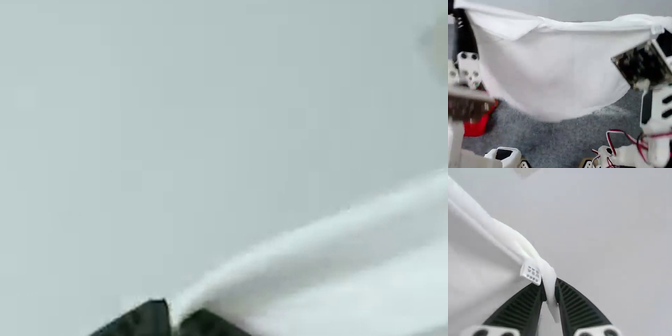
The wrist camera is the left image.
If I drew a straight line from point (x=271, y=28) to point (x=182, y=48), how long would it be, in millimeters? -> About 81 millimeters apart.
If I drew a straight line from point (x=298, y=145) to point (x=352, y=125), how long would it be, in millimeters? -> About 51 millimeters apart.
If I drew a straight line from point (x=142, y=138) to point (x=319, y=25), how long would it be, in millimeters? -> About 188 millimeters apart.
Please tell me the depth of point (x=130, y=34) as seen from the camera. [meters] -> Roughly 0.532 meters.
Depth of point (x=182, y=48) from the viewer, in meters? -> Approximately 0.535 meters.
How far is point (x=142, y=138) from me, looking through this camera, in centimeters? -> 53.8 centimeters, roughly.
